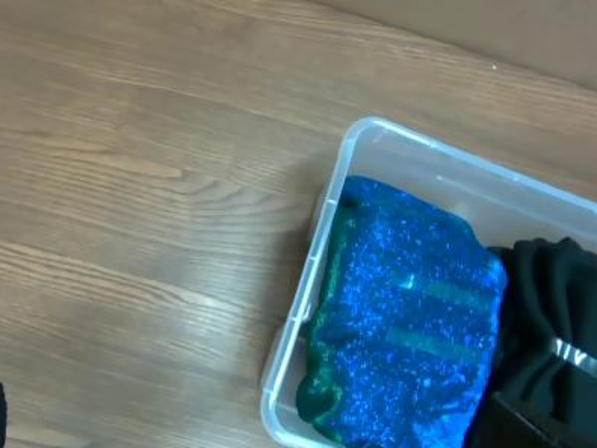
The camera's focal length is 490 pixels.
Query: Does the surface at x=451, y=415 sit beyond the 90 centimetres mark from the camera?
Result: no
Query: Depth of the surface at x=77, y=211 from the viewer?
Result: 48.5 centimetres
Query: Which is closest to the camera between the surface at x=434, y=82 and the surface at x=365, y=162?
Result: the surface at x=365, y=162
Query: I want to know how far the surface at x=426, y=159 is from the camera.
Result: 45.7 centimetres
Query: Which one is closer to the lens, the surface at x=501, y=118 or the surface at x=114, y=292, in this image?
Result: the surface at x=114, y=292
